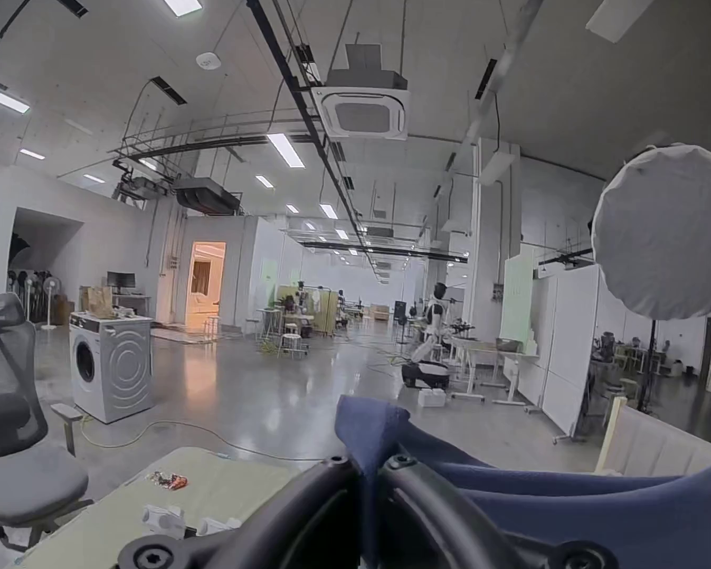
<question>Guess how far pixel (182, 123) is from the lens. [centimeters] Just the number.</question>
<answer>589.5</answer>
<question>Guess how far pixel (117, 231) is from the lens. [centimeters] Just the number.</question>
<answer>566.9</answer>
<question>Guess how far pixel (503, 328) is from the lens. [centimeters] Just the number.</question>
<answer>427.1</answer>
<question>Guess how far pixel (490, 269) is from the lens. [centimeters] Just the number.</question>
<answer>588.7</answer>
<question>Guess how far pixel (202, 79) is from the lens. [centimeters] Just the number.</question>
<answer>457.9</answer>
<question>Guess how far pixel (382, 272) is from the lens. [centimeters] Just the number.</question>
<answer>759.6</answer>
